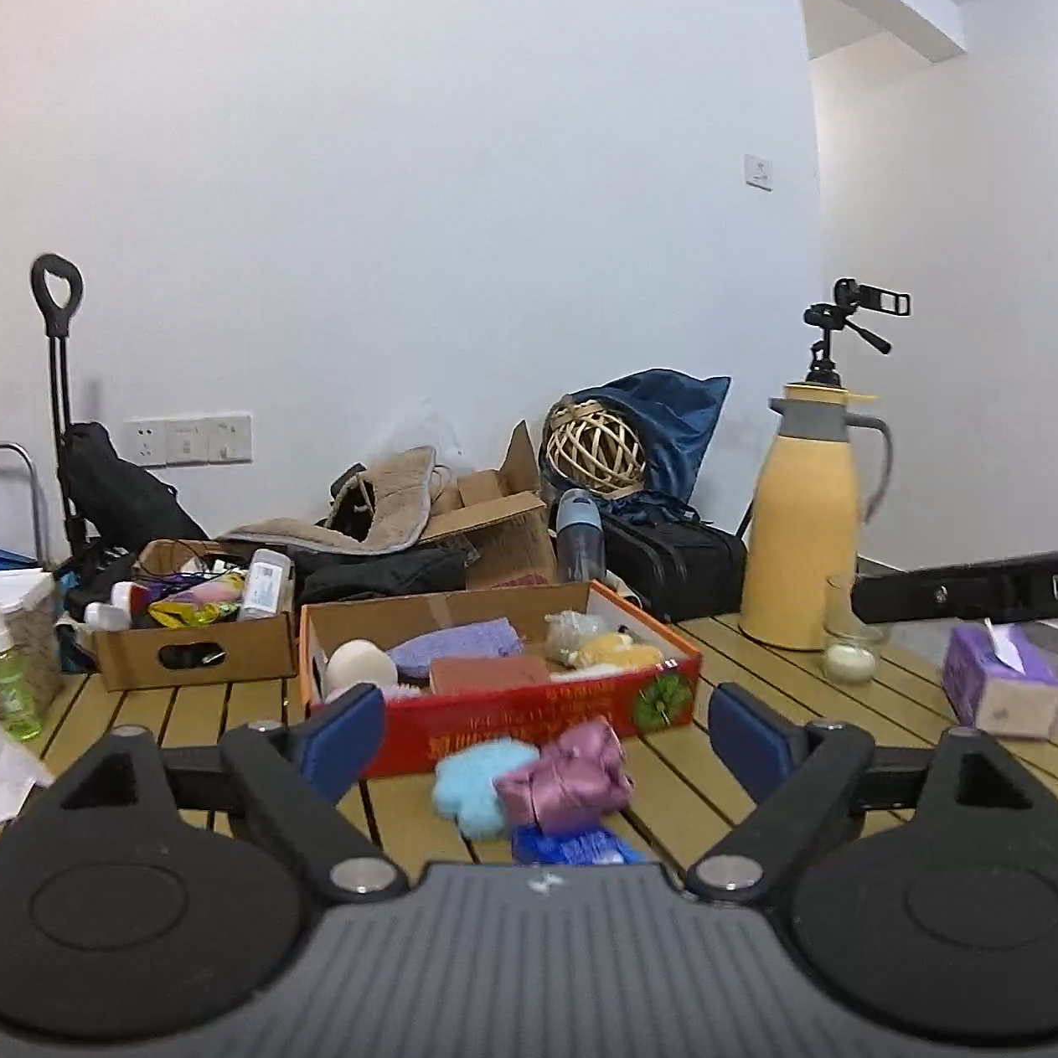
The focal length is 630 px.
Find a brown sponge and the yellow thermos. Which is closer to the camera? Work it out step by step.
Brown sponge: at (488, 673), depth ≈ 49.8 cm
Yellow thermos: at (803, 516), depth ≈ 65.8 cm
Comparison: 49.8 < 65.8
Answer: brown sponge
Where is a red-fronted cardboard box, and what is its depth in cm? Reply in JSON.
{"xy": [518, 720], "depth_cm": 46.1}
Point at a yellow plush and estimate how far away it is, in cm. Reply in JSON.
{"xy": [611, 650], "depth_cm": 56.3}
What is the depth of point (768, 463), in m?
0.70
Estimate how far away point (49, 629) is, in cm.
48.2
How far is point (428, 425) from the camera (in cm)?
113.8
